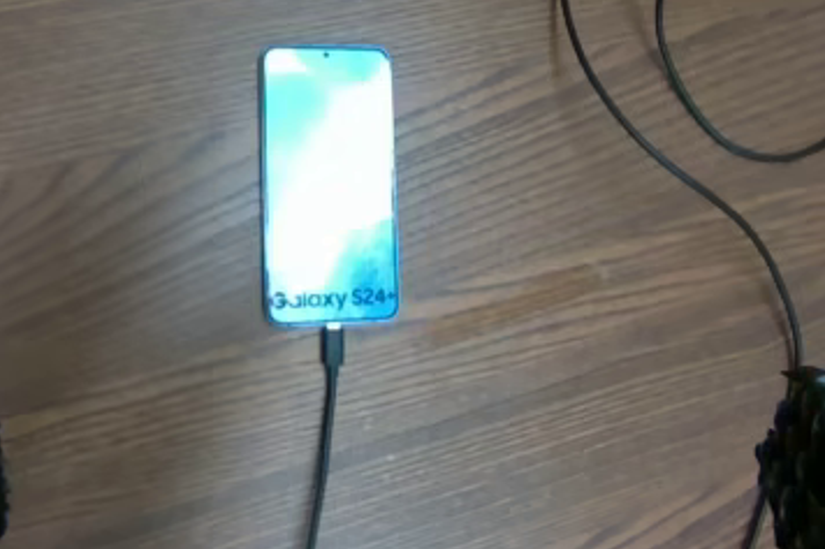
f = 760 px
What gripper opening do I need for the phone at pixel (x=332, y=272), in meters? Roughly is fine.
That'd be about 0.08 meters.
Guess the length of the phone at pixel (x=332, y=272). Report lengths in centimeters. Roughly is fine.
I make the phone at pixel (x=332, y=272) about 16 centimeters.
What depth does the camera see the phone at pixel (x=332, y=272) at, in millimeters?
424 millimeters, roughly.
